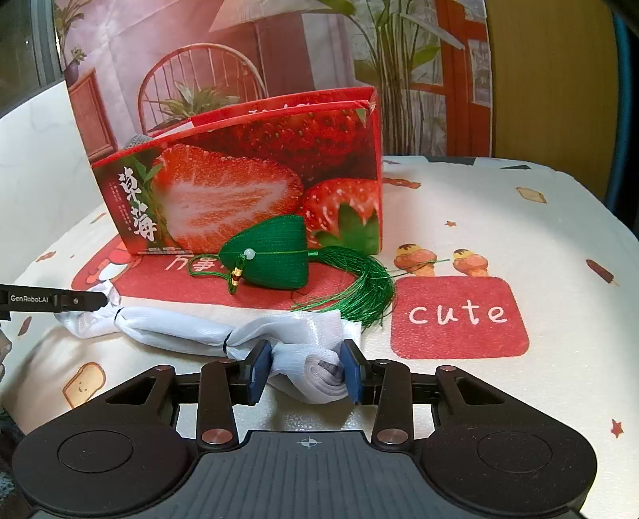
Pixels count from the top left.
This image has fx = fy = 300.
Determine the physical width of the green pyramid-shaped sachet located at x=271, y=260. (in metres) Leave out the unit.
0.072
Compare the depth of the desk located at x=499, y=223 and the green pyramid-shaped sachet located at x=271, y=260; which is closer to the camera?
green pyramid-shaped sachet
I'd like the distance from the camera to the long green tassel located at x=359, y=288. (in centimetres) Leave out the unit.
22.3
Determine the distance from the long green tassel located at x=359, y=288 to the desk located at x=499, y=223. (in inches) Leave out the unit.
7.3
